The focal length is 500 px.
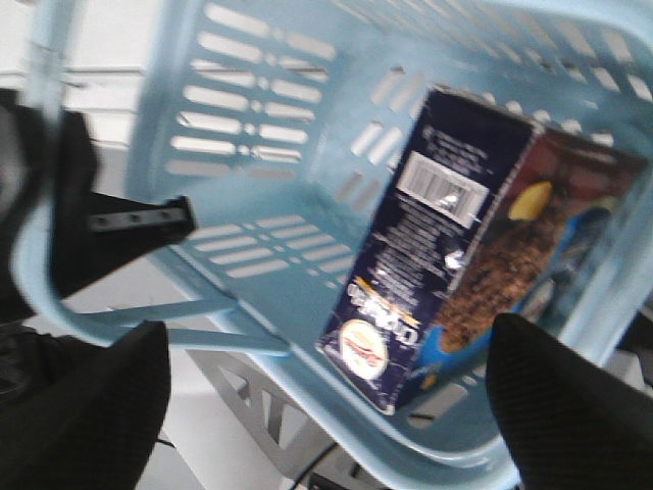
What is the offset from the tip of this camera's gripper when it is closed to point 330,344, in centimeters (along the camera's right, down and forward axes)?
(0.2, 1.8, 8.9)

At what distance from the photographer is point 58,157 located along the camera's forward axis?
0.167 m

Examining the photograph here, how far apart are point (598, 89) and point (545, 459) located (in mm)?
239

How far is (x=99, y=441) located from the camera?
87 millimetres

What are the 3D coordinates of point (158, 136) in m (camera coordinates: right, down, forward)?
(-0.103, -0.058, 0.312)

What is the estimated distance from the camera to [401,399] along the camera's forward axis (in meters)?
0.192

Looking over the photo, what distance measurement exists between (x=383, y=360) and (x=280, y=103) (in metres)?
0.236

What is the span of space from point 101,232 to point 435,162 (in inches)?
5.82

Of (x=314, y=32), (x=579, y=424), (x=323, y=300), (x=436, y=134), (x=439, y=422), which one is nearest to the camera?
(x=579, y=424)

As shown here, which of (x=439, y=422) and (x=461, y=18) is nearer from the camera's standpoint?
(x=439, y=422)

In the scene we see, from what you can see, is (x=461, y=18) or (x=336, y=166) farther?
(x=336, y=166)

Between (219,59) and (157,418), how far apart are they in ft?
0.840

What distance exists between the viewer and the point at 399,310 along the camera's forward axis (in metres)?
0.184

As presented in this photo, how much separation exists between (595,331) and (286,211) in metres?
0.264

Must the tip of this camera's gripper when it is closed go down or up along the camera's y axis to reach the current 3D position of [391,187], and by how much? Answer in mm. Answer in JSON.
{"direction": "up", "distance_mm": 46}

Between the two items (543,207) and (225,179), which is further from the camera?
(225,179)

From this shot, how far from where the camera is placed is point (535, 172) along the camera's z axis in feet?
0.539

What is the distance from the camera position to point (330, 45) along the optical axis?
366mm

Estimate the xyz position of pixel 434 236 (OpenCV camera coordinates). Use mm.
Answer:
(38, 2, 175)

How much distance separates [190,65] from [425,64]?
157 mm

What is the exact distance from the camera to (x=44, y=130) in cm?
15.9

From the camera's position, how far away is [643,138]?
271 mm

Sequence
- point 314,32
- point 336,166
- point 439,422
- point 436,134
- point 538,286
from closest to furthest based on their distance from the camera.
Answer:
point 436,134, point 439,422, point 538,286, point 314,32, point 336,166

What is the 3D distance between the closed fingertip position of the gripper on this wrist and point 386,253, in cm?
7.4

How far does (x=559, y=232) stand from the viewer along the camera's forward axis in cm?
20.8

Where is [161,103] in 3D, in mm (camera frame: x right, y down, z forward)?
(-98, -76, 302)

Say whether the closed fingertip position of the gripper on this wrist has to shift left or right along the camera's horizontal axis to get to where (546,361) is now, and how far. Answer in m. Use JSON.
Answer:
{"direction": "right", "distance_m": 0.041}
